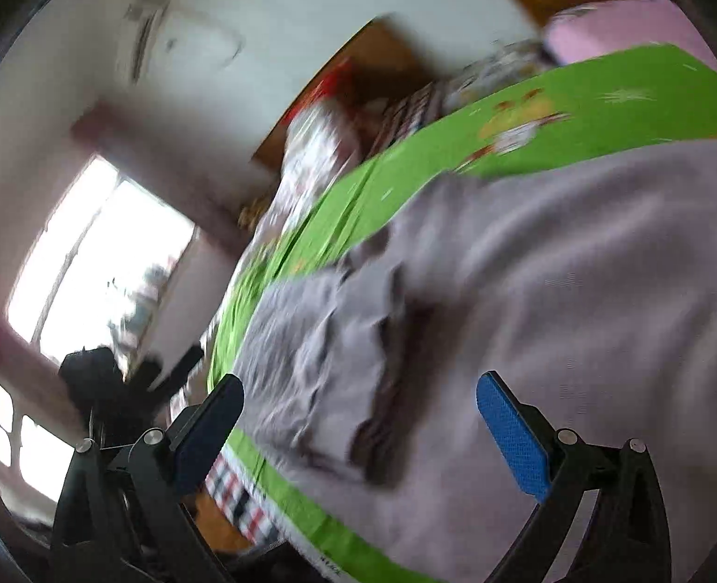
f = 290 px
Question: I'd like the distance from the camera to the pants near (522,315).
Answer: 15.8 cm

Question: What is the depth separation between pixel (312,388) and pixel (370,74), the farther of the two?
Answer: 99.3 cm

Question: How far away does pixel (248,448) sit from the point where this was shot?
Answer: 33.1 cm

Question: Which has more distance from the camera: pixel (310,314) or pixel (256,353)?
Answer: Pixel (256,353)

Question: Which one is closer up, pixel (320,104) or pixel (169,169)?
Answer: Pixel (320,104)

